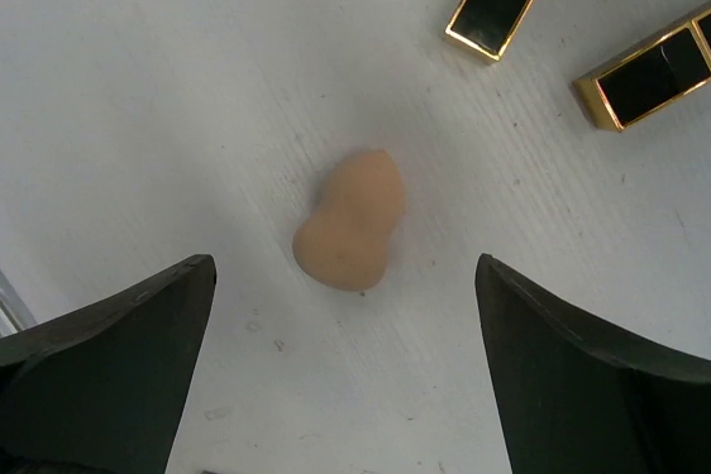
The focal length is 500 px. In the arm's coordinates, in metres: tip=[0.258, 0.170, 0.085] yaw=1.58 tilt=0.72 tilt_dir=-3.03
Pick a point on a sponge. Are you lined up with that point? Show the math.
Sponge: at (349, 220)
Going straight down, the gripper lands at: (357, 239)
Error right in the picture ≈ -0.003 m
Error up in the picture ≈ 0.006 m
Picture right, in the arm's axes = (cos(yaw), sin(yaw)) = (cos(1.58), sin(1.58)) = (-0.009, 1.000)
Picture up, in the arm's axes = (-sin(yaw), cos(yaw)) = (-1.000, -0.009)
Move = error right · picture right + error up · picture up = -0.003 · (-0.009, 1.000) + 0.006 · (-1.000, -0.009) = (-0.006, -0.003) m
Target = tip + move = (0.258, 0.170) + (-0.006, -0.003) = (0.252, 0.167) m
Distance to move = √((-0.006)² + (-0.003)²) = 0.007 m
Lined up (within 0.02 m)? 0.007 < 0.02, so yes
